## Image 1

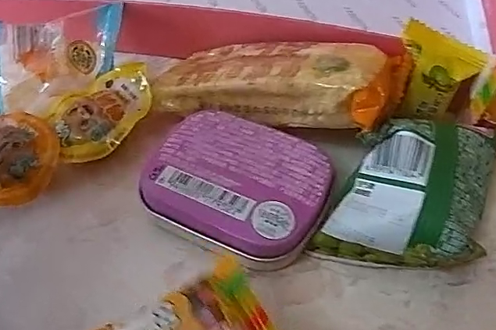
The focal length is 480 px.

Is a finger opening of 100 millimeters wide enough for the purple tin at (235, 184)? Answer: Yep
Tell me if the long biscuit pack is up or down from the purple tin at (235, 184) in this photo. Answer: Up
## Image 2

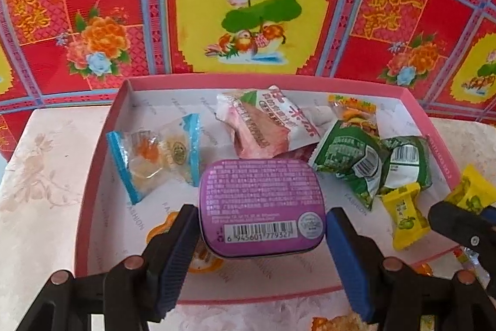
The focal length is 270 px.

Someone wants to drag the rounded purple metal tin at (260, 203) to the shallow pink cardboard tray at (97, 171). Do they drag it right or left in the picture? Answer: Left
